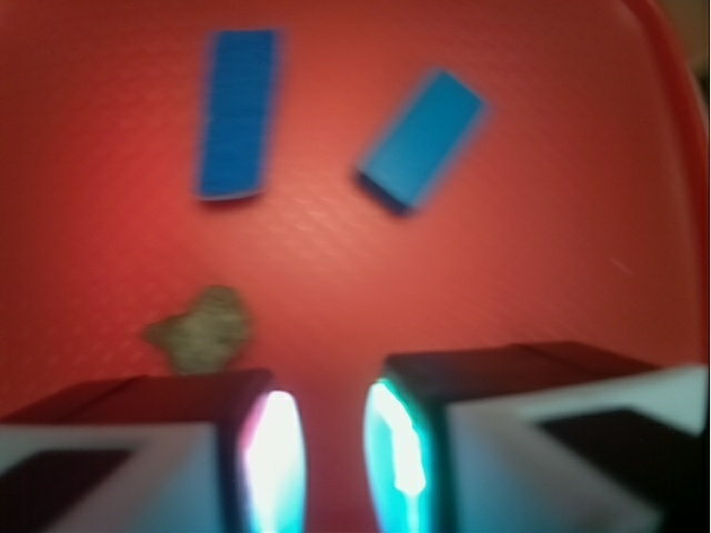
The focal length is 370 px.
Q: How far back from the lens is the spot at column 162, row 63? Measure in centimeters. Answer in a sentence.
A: The estimated depth of the spot at column 162, row 63 from the camera is 14.9 centimeters.
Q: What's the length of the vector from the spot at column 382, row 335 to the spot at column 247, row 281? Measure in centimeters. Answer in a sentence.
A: The Euclidean distance from the spot at column 382, row 335 to the spot at column 247, row 281 measures 6.0 centimeters.
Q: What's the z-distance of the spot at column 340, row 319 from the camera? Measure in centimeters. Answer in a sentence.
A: The spot at column 340, row 319 lies at roughly 15.2 centimeters from the camera.
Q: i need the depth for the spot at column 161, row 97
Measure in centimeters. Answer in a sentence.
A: The camera sees the spot at column 161, row 97 at a depth of 14.9 centimeters.
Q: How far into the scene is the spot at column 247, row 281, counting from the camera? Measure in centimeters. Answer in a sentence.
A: From the viewpoint of this photo, the spot at column 247, row 281 is 14.9 centimeters away.
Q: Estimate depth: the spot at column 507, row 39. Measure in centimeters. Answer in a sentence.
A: The depth at the spot at column 507, row 39 is 16.8 centimeters.
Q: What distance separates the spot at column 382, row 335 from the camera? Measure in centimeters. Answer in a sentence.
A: In this image, the depth of the spot at column 382, row 335 is roughly 15.3 centimeters.
